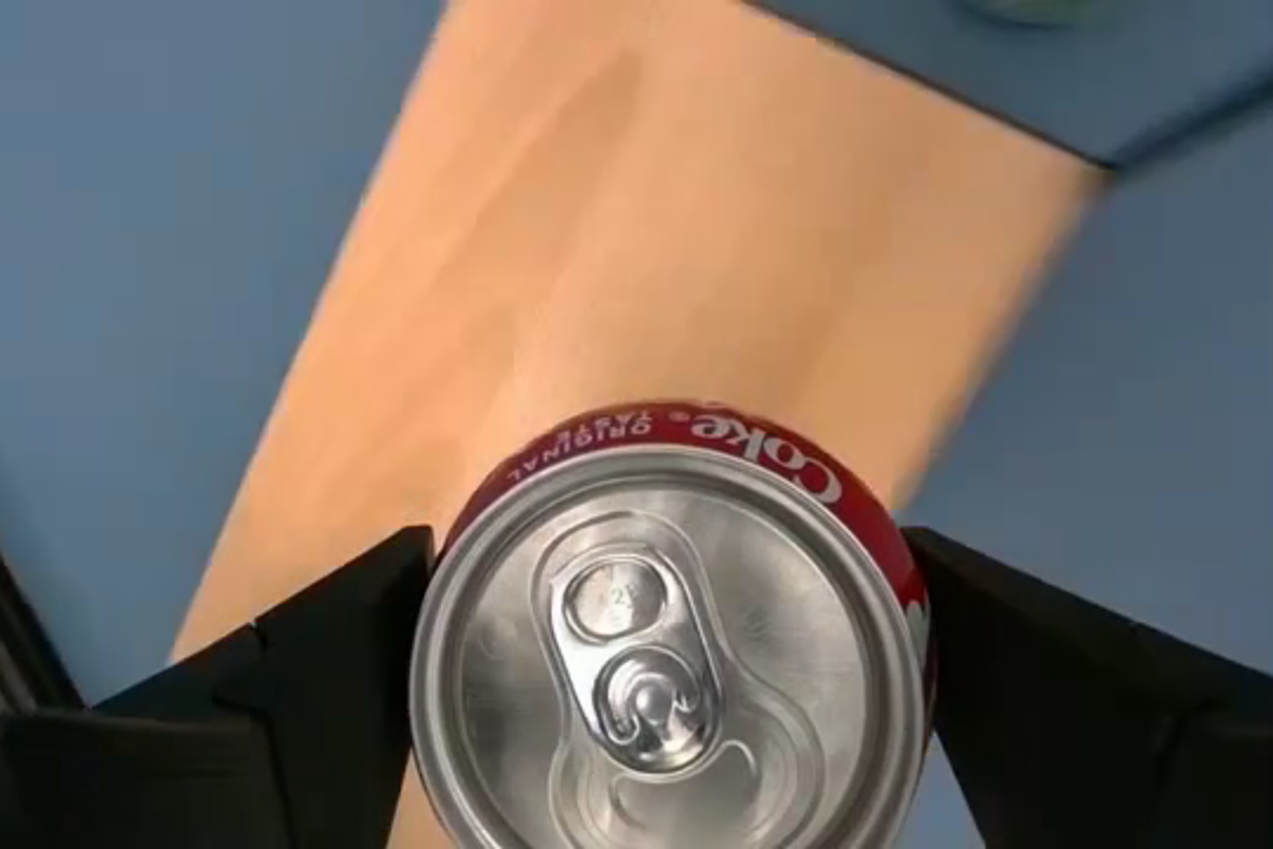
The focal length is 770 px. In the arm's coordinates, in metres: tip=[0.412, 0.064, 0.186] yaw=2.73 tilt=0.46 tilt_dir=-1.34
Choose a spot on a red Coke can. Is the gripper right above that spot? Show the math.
Red Coke can: pixel (675, 649)
Where the gripper would land: (667, 566)
Error right in the image ≈ 0.005 m
Error up in the image ≈ -0.006 m
Image right, in the arm's axes = (cos(yaw), sin(yaw)) = (cos(2.73), sin(2.73)) = (-0.916, 0.400)
Image up, in the arm's axes = (-sin(yaw), cos(yaw)) = (-0.400, -0.916)
Move = error right × image right + error up × image up = 0.005 × (-0.916, 0.400) + (-0.006) × (-0.400, -0.916) = (-0.002, 0.007) m
Target = tip + move = (0.412, 0.064) + (-0.002, 0.007) = (0.410, 0.071) m
Distance to move = √((-0.002)² + 0.007²) = 0.007 m
Lined up (within 0.02 m)? 0.007 < 0.02, so yes
